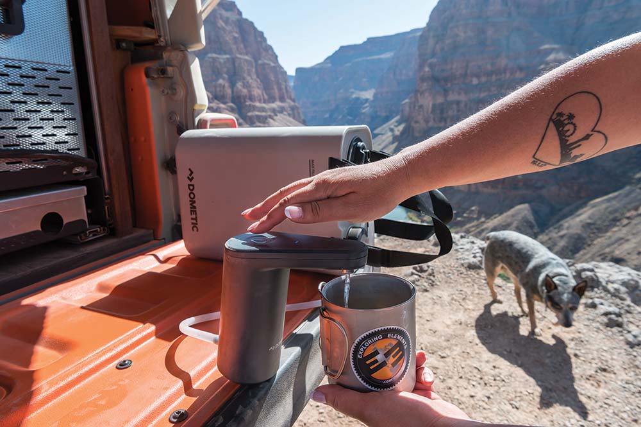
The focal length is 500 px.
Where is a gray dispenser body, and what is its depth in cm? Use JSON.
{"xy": [268, 295], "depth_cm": 50.8}
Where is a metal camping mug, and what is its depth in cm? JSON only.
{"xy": [368, 332], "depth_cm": 46.3}
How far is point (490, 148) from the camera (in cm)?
56.7
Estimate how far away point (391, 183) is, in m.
0.552
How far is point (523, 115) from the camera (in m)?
0.563
